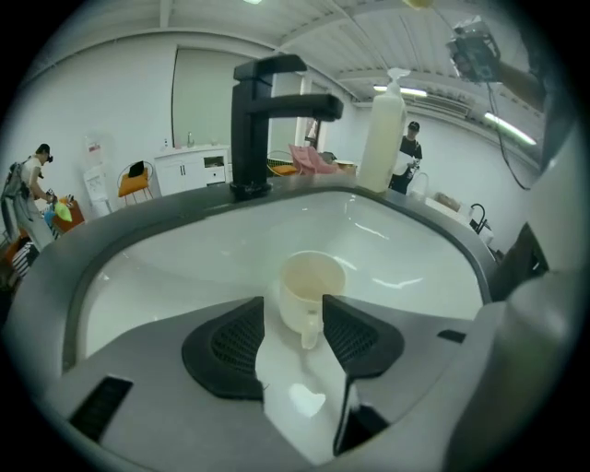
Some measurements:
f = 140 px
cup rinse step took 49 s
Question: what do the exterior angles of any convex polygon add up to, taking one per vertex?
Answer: They always add up to 360 degrees.

Question: Check if point 211,115 is closer to camera than point 237,132.
Answer: no

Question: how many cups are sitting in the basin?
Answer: There is one cup in the basin.

Question: Estimate depth: the faucet @ 263,119. In meters, please. Answer in a sentence.
Answer: Along the camera's viewing axis, the faucet @ 263,119 is 0.163 meters out.

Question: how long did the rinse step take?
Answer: 49 s

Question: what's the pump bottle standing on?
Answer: the rim of the sink

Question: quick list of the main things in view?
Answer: A sink, a cup, a black faucet, a pump bottle, gripper fingers, chairs, a white cabinet and people in the background.

